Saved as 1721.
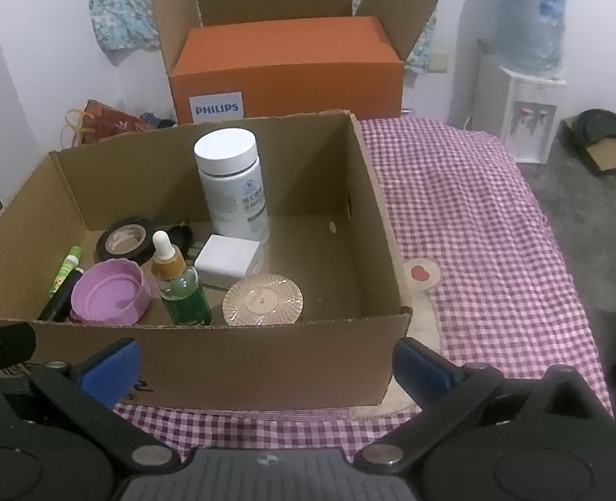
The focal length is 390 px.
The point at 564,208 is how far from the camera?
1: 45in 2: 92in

1: 45in

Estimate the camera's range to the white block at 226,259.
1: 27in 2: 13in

2: 13in

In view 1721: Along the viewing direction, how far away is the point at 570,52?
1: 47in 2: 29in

1: 47in

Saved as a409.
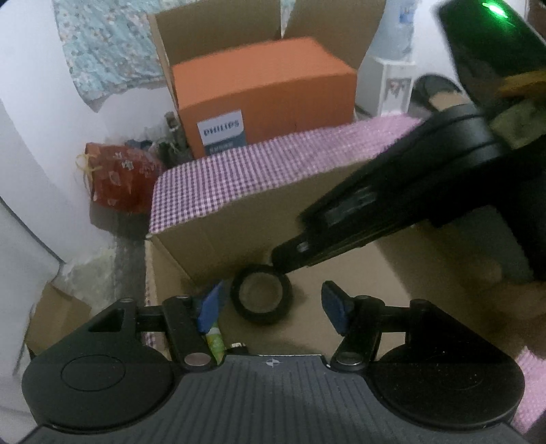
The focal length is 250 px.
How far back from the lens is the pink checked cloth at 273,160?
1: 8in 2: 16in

2: 16in

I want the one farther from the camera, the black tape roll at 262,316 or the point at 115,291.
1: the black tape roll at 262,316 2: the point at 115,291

2: the point at 115,291

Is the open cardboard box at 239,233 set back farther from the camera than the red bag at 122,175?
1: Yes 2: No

2: No

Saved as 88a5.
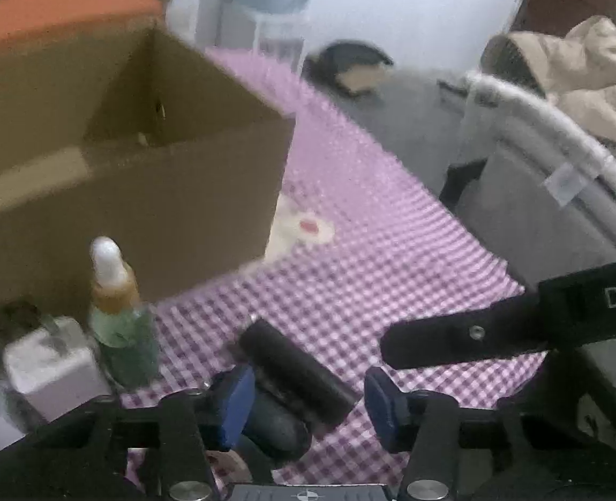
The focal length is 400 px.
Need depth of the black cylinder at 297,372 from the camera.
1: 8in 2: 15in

1: 8in

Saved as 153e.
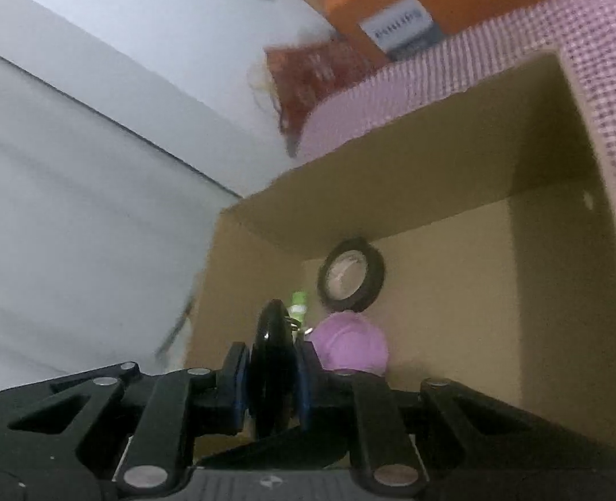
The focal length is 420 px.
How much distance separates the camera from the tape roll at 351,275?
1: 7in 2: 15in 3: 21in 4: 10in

2: 15in

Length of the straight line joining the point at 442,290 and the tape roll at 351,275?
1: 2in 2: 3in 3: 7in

2: 3in

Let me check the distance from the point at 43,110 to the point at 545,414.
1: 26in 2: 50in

2: 50in

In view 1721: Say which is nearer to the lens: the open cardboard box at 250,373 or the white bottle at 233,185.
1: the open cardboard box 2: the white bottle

1: the open cardboard box

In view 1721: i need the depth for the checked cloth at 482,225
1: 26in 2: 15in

2: 15in

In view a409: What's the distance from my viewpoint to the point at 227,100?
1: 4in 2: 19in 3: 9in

2: 19in

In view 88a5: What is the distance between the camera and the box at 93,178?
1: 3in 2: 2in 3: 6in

3: 6in

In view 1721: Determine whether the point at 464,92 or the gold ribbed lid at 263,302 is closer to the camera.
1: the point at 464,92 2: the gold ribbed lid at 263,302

2: the gold ribbed lid at 263,302

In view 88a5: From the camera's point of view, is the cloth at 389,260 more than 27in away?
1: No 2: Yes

1: No

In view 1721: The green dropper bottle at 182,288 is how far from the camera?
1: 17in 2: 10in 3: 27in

2: 10in

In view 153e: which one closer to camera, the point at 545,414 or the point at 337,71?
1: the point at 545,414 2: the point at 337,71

1: the point at 545,414

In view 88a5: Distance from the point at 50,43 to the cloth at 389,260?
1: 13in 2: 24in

1: 13in

